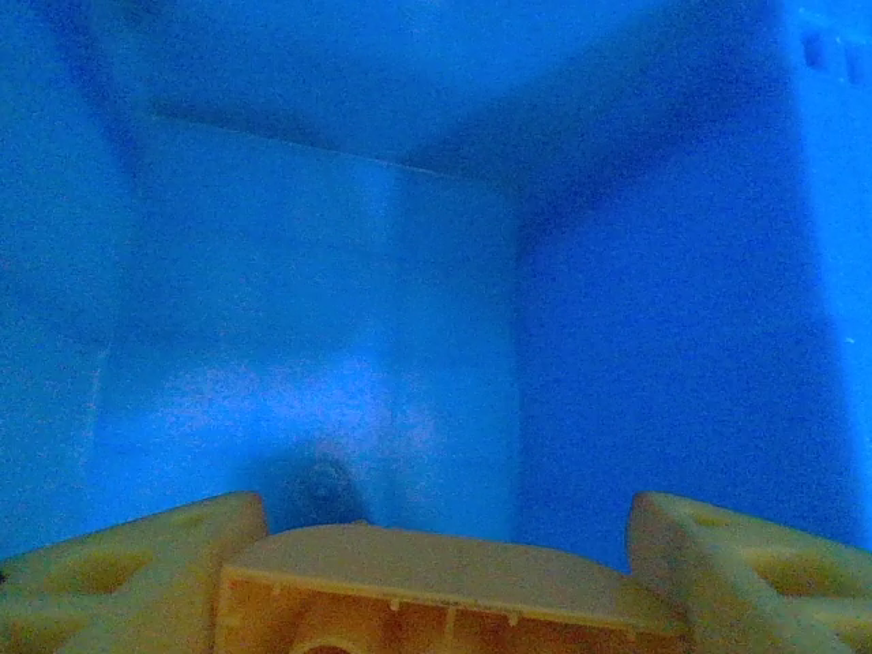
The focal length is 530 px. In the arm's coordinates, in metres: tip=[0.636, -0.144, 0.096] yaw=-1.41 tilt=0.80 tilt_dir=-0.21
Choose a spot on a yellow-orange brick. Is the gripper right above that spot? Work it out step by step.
Yellow-orange brick: at (427, 589)
Where the gripper would land: (443, 521)
Gap right in the picture ≈ -0.012 m
Gap up in the picture ≈ -0.005 m
Picture right, in the arm's axes = (cos(yaw), sin(yaw)) = (cos(-1.41), sin(-1.41)) = (0.160, -0.987)
Picture up, in the arm's axes = (-sin(yaw), cos(yaw)) = (0.987, 0.160)
Move = gap right × picture right + gap up × picture up = -0.012 × (0.160, -0.987) + (-0.005) × (0.987, 0.160) = (-0.007, 0.011) m
Target = tip + move = (0.636, -0.144) + (-0.007, 0.011) = (0.629, -0.133) m
Distance to move = √((-0.007)² + 0.011²) = 0.013 m
Lined up (within 0.02 m)? 0.013 < 0.02, so yes
